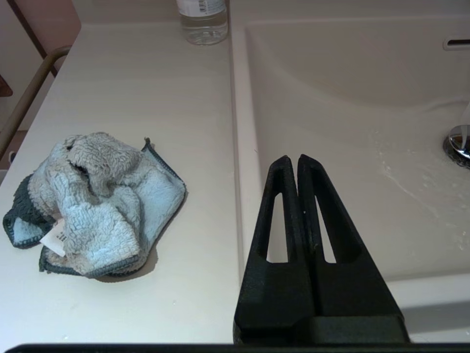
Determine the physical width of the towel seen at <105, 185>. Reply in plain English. It measures about 14.3 cm.
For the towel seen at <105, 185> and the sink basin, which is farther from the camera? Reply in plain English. The sink basin is more distant.
